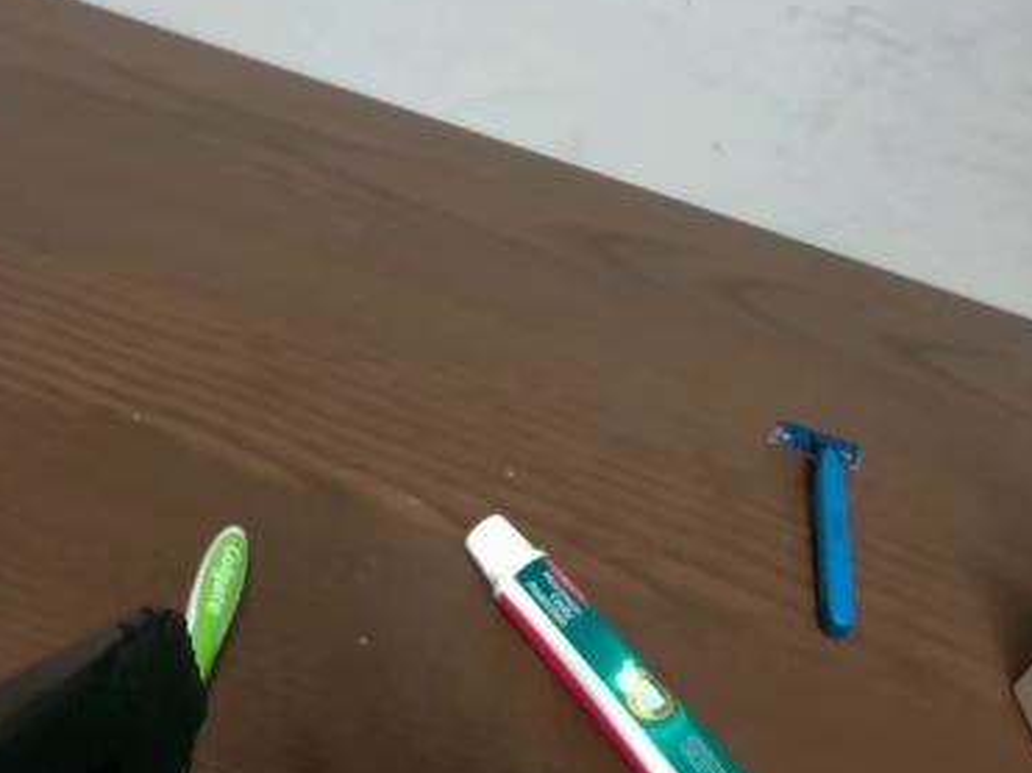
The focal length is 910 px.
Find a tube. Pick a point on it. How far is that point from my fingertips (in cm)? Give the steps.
Where the fingertips would meet: at (596, 649), depth ≈ 9.5 cm
Tube: at (682, 763), depth ≈ 25.4 cm
Ahead = object depth − fingertip depth = 25.4 − 9.5 = 15.9 cm
Right of the fingertips ≈ 2.3 cm
Down from the fingertips ≈ 8.8 cm
Total distance = √(ahead² + right² + down²) = √(15.9² + 2.3² + 8.8²) = 18.3 cm
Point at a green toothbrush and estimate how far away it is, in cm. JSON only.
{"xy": [218, 588], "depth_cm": 26.1}
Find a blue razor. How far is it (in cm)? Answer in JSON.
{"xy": [835, 451], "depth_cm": 40.5}
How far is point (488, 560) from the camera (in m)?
0.293
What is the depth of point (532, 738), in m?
0.263
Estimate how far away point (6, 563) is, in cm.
26.0
